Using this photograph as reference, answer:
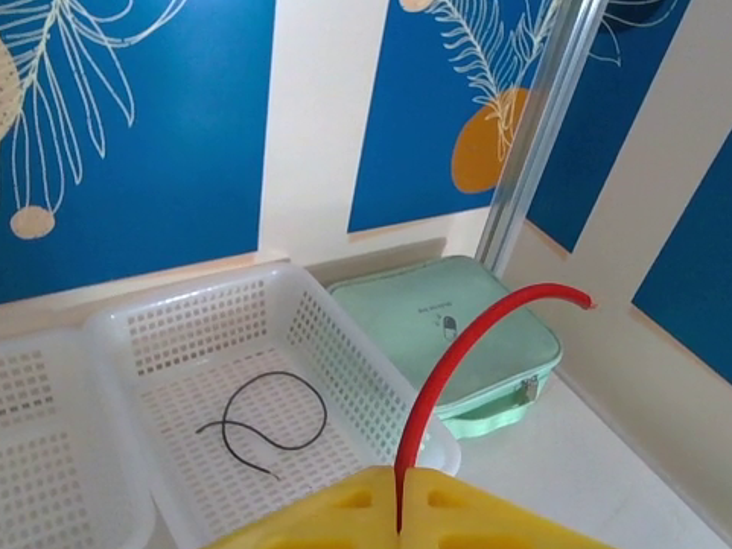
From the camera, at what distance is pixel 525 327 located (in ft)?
2.482

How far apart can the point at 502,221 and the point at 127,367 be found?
563 mm

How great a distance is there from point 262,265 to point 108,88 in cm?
27.9

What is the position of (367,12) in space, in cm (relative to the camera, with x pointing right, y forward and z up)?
(0.2, 60.5, 26.4)

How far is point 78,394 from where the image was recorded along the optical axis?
612mm

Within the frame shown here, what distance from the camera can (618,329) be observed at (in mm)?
800

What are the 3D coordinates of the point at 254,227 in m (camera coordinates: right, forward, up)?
(-0.129, 0.704, 0.055)

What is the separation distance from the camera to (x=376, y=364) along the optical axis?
0.647 m

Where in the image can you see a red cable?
(445,373)

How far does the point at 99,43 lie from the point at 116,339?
12.03 inches

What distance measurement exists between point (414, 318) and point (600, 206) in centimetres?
29.7

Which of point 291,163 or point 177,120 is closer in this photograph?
point 177,120

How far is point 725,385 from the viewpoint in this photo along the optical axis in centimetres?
68.7

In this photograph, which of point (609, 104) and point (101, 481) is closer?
point (101, 481)

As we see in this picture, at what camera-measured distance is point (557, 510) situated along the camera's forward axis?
2.155 ft

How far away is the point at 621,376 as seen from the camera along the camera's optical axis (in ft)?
2.665

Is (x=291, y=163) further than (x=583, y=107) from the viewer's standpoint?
No

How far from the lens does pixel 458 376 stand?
2.213 feet

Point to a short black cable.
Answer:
[271,425]
